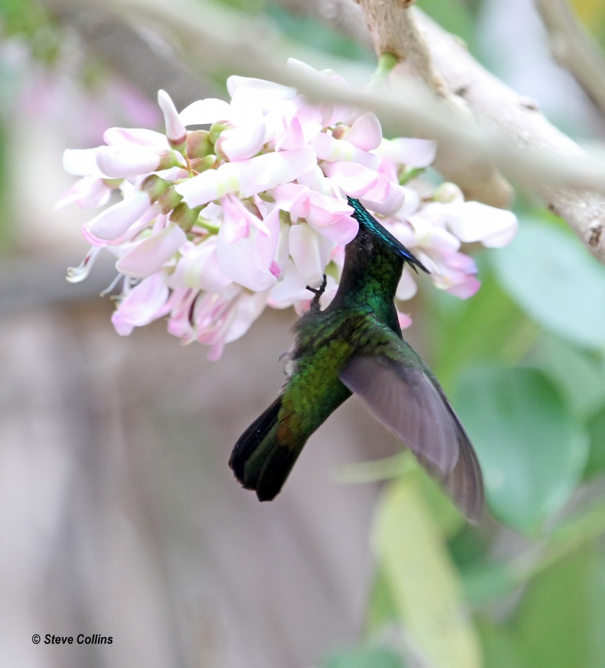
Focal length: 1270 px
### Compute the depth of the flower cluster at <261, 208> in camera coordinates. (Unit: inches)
9 inches

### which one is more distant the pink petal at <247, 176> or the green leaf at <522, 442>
the green leaf

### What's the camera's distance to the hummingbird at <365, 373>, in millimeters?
246 millimeters

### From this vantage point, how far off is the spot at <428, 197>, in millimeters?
254 millimeters

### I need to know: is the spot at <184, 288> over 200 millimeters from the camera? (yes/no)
yes

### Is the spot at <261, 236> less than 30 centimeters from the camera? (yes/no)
yes

